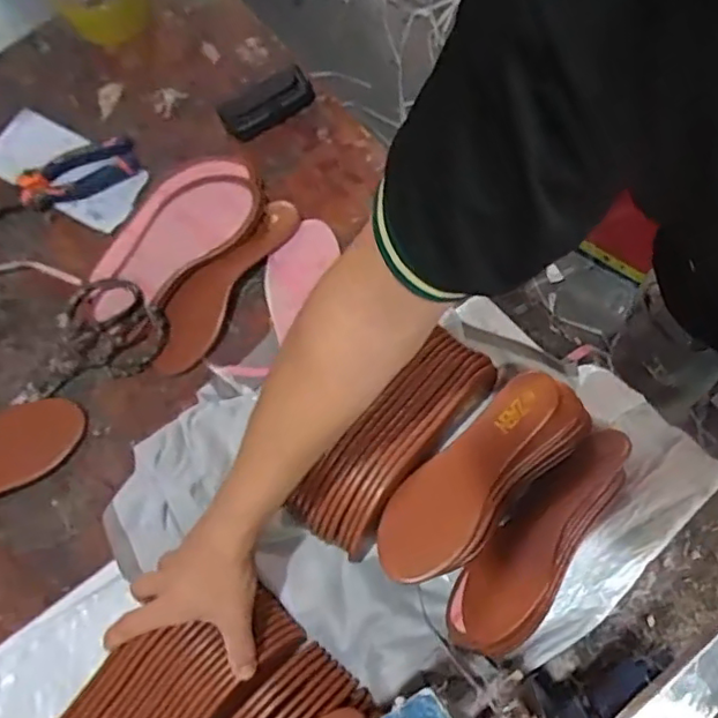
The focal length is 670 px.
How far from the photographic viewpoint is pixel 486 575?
59.7 cm

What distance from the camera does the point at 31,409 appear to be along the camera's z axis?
0.78 metres

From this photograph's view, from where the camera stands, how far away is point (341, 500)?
2.022ft

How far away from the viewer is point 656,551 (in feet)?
1.96

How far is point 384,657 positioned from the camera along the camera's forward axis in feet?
1.94

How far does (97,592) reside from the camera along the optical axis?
28.01 inches

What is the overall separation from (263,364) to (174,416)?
108 mm

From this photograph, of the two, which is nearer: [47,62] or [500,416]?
[500,416]

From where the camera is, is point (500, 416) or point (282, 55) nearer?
point (500, 416)

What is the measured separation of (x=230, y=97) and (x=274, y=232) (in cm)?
20.0

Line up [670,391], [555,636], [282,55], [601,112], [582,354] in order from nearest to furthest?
1. [601,112]
2. [555,636]
3. [582,354]
4. [670,391]
5. [282,55]

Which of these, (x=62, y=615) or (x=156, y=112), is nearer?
(x=62, y=615)

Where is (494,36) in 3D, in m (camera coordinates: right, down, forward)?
(0.051, -0.116, 0.243)

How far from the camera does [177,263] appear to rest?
77.1 cm

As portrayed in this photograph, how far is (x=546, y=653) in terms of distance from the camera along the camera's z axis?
0.57 meters

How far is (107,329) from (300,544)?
0.31m

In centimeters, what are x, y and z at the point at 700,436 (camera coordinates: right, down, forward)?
(75.6, 17.4, 135.0)

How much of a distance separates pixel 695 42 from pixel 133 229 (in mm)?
696

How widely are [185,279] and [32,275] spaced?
0.19 meters

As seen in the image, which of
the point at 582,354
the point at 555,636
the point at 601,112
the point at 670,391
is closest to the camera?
the point at 601,112

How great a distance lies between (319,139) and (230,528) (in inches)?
19.90

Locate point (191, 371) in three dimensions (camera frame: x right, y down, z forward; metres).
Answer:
(-0.170, 0.017, 0.761)

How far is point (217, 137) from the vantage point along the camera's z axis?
33.84 inches
